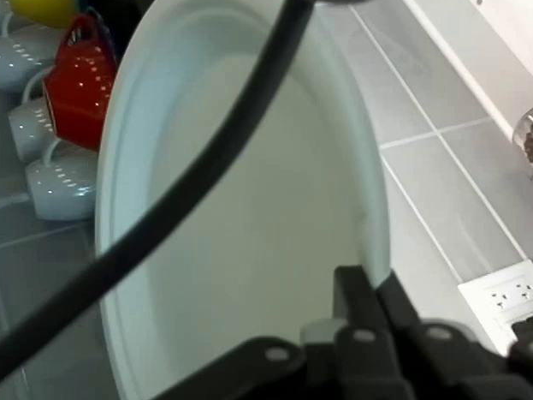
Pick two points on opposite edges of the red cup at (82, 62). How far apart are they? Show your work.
Actual span ~ 10.4 cm
Edge pixels: (66, 139), (93, 17)
Span in the image = sqrt((93 - 66)**2 + (139 - 17)**2) = 125 px
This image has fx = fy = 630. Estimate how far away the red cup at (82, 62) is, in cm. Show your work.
Depth = focal length * actual span / span in the image = 630 * 10.4 / 125 = 52.4 cm
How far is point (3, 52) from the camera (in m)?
0.759
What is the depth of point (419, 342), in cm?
12.5
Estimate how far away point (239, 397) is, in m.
0.107
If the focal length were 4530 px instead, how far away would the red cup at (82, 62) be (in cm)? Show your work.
Depth = focal length * actual span / span in the image = 4530 * 10.4 / 125 = 376.9 cm
